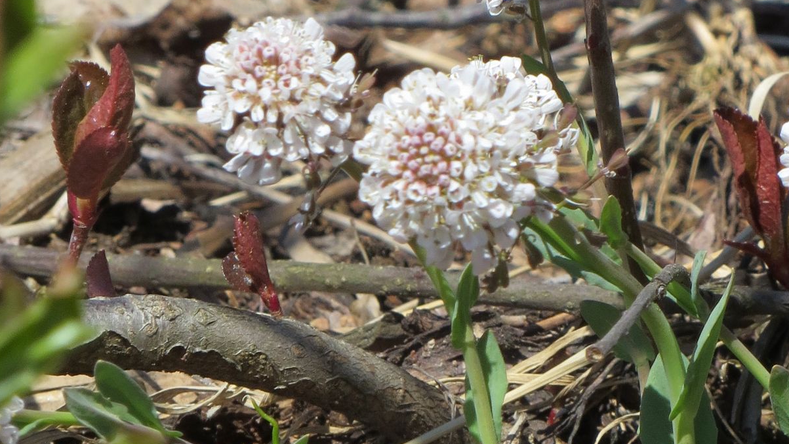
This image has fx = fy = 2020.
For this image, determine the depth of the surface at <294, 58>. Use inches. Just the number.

9.4

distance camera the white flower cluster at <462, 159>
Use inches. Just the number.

8.9

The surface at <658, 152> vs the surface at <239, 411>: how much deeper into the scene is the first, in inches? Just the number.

2.0

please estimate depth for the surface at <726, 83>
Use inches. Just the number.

14.5

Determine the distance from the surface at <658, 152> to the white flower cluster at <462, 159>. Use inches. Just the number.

5.6

